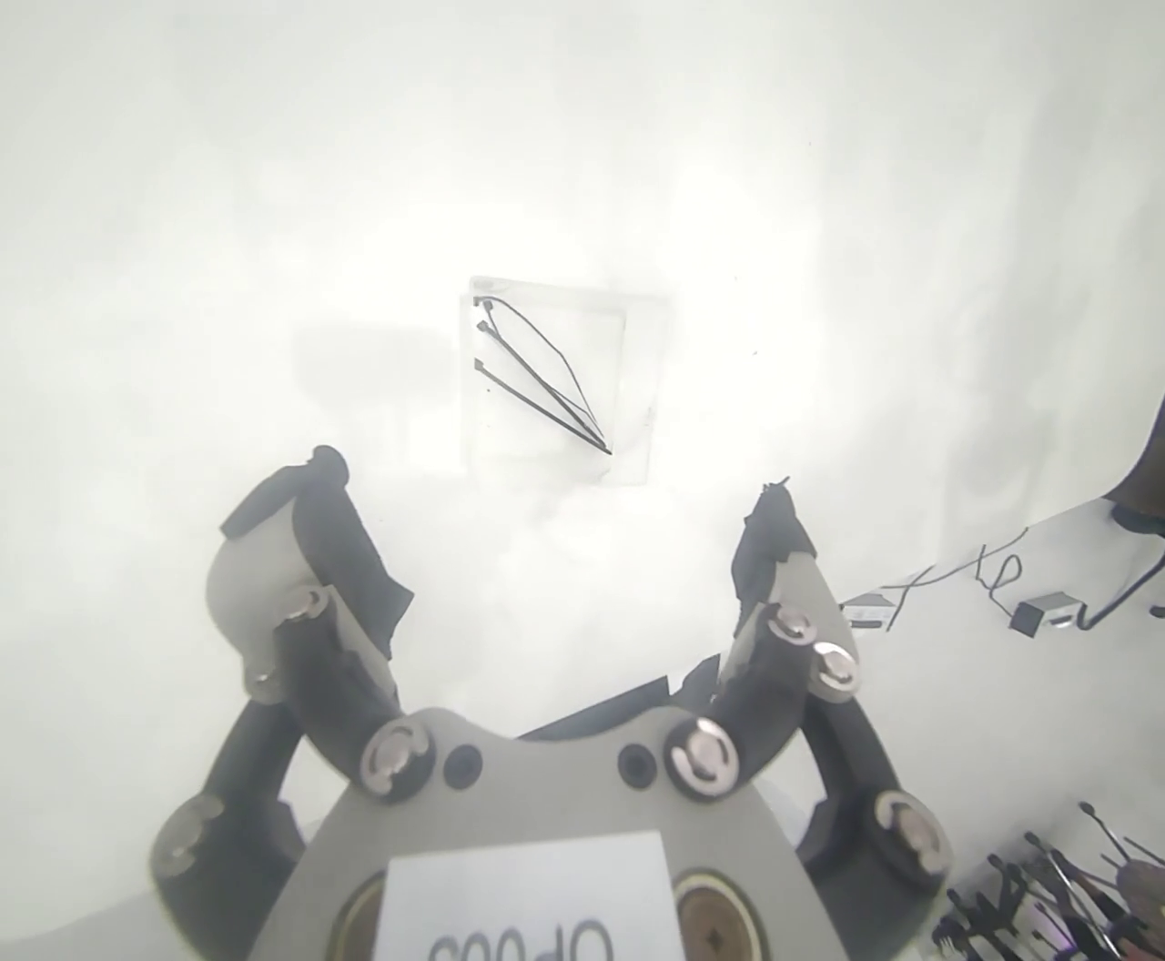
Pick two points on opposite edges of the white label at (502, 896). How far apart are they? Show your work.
Real span ≈ 3.4 cm
Edges: (381, 896), (673, 896)
Span in pixels = 673 - 381 = 292 px
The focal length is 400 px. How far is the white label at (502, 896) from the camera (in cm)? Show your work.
Distance from the camera = focal length × real span / span in pixels = 400 × 3.4 / 292 = 4.7 cm
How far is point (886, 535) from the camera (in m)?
0.340
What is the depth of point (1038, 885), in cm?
225.0
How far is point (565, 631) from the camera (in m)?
0.282
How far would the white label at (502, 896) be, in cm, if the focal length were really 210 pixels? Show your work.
Distance from the camera = focal length × real span / span in pixels = 210 × 3.4 / 292 = 2.4 cm
